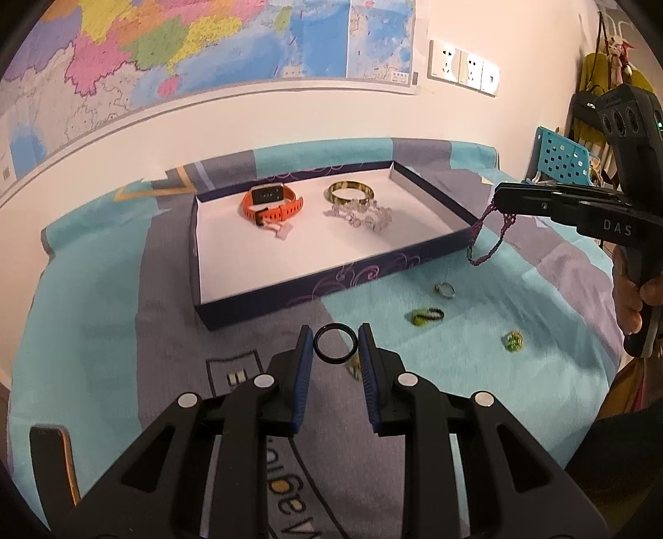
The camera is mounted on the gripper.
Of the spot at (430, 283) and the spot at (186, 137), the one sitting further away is the spot at (186, 137).
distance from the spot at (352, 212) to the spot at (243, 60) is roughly 28.0 cm
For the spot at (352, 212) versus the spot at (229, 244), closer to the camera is the spot at (229, 244).
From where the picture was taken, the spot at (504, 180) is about 45.4 cm away.
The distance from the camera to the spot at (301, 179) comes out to 32.9 cm.
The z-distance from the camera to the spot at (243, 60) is 25.9 cm.
